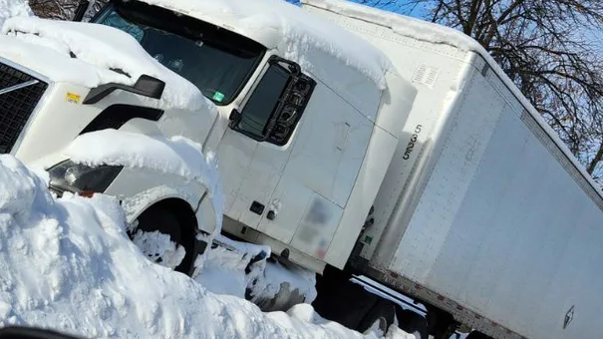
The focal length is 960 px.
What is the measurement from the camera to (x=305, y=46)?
31.8 feet

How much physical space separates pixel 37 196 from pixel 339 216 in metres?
4.96

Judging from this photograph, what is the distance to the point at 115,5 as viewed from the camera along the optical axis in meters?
9.58

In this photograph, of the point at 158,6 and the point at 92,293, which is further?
the point at 158,6

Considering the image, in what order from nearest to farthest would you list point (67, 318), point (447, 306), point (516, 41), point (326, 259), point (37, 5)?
point (67, 318), point (326, 259), point (447, 306), point (516, 41), point (37, 5)

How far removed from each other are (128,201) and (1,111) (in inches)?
49.7

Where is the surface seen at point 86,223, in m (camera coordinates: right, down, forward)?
(-1.59, 0.40, 6.97)

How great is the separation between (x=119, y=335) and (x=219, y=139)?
2.94 meters

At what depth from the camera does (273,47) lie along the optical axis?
30.3 ft

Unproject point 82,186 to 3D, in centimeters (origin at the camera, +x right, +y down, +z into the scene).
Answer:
(-170, 14, 733)

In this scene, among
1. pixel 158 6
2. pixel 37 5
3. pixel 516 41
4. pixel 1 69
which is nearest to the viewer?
pixel 1 69

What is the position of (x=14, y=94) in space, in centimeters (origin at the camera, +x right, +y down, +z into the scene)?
(-232, -60, 754)

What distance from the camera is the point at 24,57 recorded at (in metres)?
7.77

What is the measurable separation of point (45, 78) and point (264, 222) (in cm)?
326

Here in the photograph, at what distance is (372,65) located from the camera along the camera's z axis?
10.9 m

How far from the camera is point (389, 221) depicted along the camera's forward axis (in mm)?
11774

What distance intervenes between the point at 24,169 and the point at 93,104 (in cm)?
115

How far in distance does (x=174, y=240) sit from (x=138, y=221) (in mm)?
534

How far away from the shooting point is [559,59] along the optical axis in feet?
86.3

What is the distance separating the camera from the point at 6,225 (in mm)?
6249

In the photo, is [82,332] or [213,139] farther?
[213,139]

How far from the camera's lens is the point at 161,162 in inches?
307

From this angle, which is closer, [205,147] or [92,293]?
[92,293]
